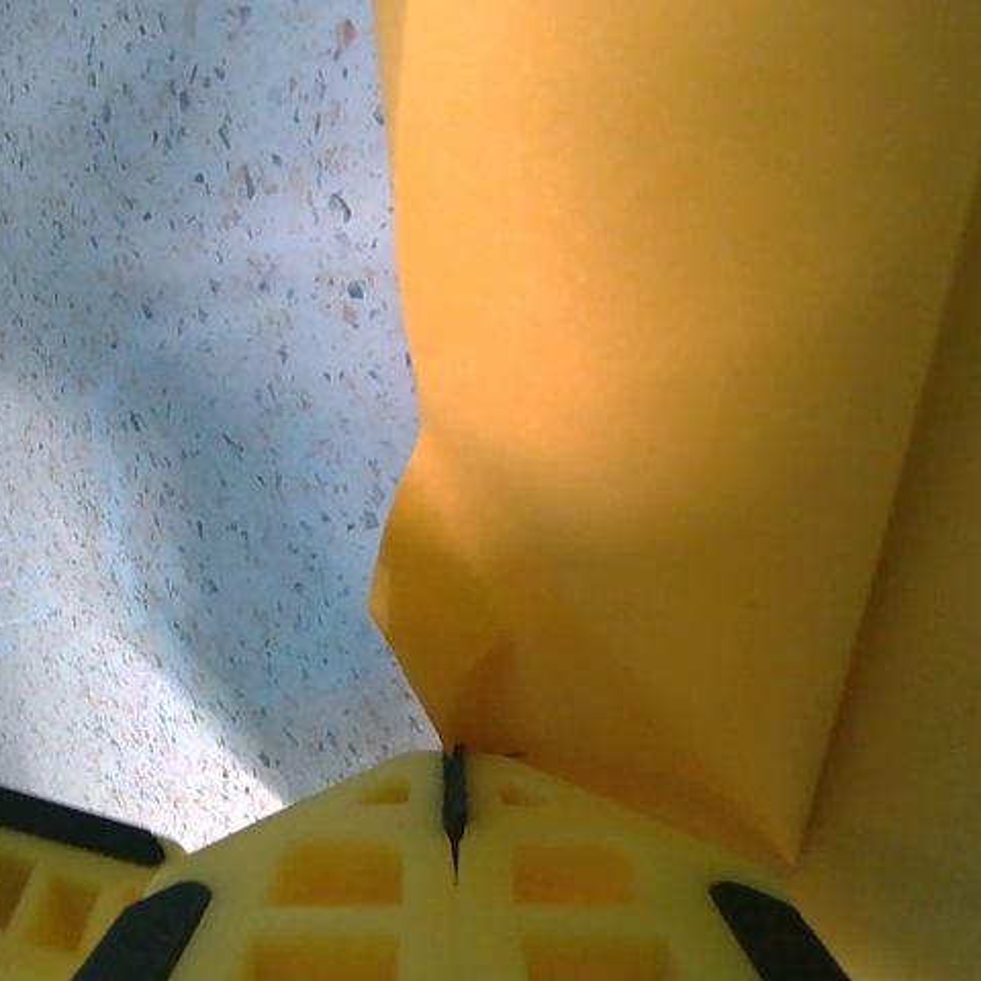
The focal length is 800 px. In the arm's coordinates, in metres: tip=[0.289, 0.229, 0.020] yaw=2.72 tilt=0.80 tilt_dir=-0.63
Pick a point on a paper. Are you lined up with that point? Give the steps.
Paper: pixel (689, 407)
Where the gripper would land if it went straight down: (514, 759)
Gap right in the image: about 0.019 m
Gap up in the image: about 0.047 m
Image right, in the arm's axes = (cos(yaw), sin(yaw)) = (cos(2.72), sin(2.72)) = (-0.912, 0.409)
Image up, in the arm's axes = (-sin(yaw), cos(yaw)) = (-0.409, -0.912)
Move = gap right * image right + gap up * image up = 0.019 * (-0.912, 0.409) + 0.047 * (-0.409, -0.912) = (-0.037, -0.035) m
Goal = tip + move = (0.289, 0.229) + (-0.037, -0.035) = (0.252, 0.194) m
Length of the move = sqrt((-0.037)^2 + (-0.035)^2) = 0.051 m
Lined up (within 0.02 m)? 0.051 >= 0.02, so no
